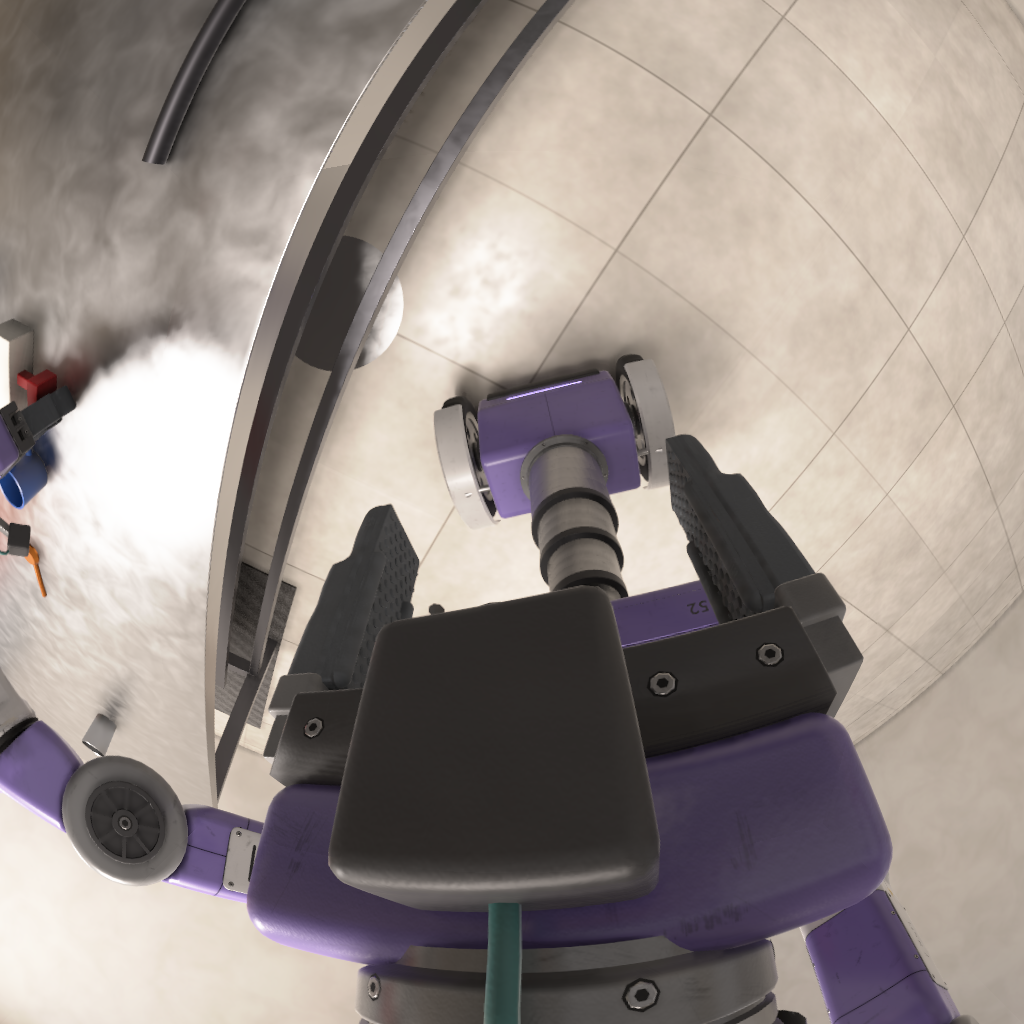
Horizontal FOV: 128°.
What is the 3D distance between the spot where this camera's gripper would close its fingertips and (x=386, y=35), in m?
0.336

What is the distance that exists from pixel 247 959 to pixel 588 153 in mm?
4084

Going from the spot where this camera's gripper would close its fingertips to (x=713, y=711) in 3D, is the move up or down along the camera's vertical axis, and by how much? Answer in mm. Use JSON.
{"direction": "down", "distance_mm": 31}

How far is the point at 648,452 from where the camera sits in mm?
1000

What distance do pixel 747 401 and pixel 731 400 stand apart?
5.9 cm

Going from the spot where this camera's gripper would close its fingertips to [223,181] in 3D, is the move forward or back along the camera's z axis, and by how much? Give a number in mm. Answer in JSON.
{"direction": "forward", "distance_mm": 75}

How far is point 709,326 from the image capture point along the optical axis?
1163 mm

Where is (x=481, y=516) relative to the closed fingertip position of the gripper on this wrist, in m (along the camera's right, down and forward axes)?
(-0.081, 0.014, 0.952)

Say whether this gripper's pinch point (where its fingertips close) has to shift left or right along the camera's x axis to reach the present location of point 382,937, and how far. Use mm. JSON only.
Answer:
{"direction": "left", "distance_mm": 24}

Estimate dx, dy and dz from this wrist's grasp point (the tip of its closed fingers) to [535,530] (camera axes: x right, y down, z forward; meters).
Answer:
(0.036, 0.037, 0.688)

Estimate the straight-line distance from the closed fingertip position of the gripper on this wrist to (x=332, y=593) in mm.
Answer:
73

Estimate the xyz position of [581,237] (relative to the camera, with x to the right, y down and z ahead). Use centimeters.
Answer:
(18.0, -71.3, 103.9)

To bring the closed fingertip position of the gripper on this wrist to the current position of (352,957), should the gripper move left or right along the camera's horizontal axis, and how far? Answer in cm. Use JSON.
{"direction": "left", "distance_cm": 2.9}

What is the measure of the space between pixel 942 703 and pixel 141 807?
179.00 inches

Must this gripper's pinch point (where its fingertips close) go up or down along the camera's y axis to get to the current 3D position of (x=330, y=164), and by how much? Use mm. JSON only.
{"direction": "up", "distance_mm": 246}

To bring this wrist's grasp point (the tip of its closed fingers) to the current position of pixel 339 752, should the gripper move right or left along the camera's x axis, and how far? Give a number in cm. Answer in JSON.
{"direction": "left", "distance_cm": 3.7}

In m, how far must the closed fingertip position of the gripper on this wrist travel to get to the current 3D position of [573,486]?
0.670

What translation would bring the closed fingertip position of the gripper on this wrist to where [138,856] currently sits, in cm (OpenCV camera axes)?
(-25.0, 22.6, 0.8)

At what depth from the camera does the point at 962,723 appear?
2.086 metres

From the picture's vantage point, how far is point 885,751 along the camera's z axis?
2630mm
